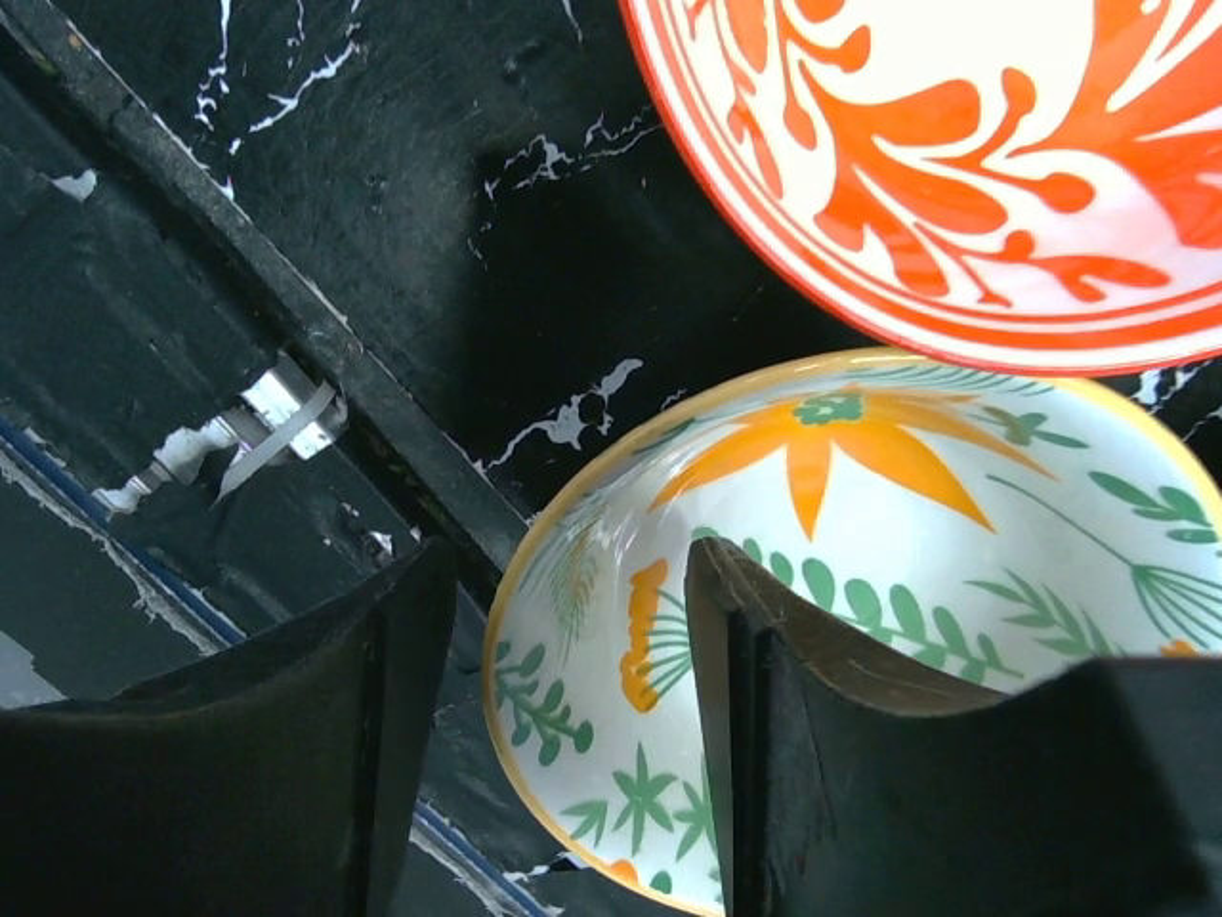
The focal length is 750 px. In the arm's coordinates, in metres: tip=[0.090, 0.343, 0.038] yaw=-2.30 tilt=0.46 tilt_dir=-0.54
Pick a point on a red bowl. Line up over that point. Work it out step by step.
Red bowl: at (972, 155)
Going straight down, the gripper lands at: (571, 550)
Offset right in the picture ≈ 0.062 m
Offset up in the picture ≈ 0.074 m
Picture right, in the arm's axes = (cos(yaw), sin(yaw)) = (cos(-2.30), sin(-2.30)) = (-0.666, -0.746)
Picture up, in the arm's axes = (-sin(yaw), cos(yaw)) = (0.746, -0.666)
Move = offset right · picture right + offset up · picture up = 0.062 · (-0.666, -0.746) + 0.074 · (0.746, -0.666) = (0.014, -0.096) m
New position = tip + move = (0.090, 0.343) + (0.014, -0.096) = (0.104, 0.247) m
Length of the move = √(0.014² + (-0.096)²) = 0.097 m
Lined up before moving (within 0.02 m)? 0.097 ≥ 0.02, so no
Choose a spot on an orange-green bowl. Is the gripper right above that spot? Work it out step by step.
Orange-green bowl: at (898, 554)
Going straight down, the gripper lands at: (571, 550)
Offset right in the picture ≈ 0.066 m
Offset up in the picture ≈ 0.000 m
Picture right, in the arm's axes = (cos(yaw), sin(yaw)) = (cos(-2.30), sin(-2.30)) = (-0.666, -0.746)
Picture up, in the arm's axes = (-sin(yaw), cos(yaw)) = (0.746, -0.666)
Move = offset right · picture right + offset up · picture up = 0.066 · (-0.666, -0.746) + 0.000 · (0.746, -0.666) = (-0.044, -0.049) m
New position = tip + move = (0.090, 0.343) + (-0.044, -0.049) = (0.046, 0.294) m
Length of the move = √((-0.044)² + (-0.049)²) = 0.066 m
Lined up (within 0.02 m)? 0.066 ≥ 0.02, so no
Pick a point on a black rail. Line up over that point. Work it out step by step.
Black rail: at (287, 306)
Going straight down, the gripper lands at: (571, 550)
Offset right in the picture ≈ -0.063 m
Offset up in the picture ≈ 0.042 m
Picture right, in the arm's axes = (cos(yaw), sin(yaw)) = (cos(-2.30), sin(-2.30)) = (-0.666, -0.746)
Picture up, in the arm's axes = (-sin(yaw), cos(yaw)) = (0.746, -0.666)
Move = offset right · picture right + offset up · picture up = -0.063 · (-0.666, -0.746) + 0.042 · (0.746, -0.666) = (0.073, 0.019) m
New position = tip + move = (0.090, 0.343) + (0.073, 0.019) = (0.163, 0.362) m
Length of the move = √(0.073² + 0.019²) = 0.075 m
Lined up before moving (within 0.02 m)? 0.075 ≥ 0.02, so no
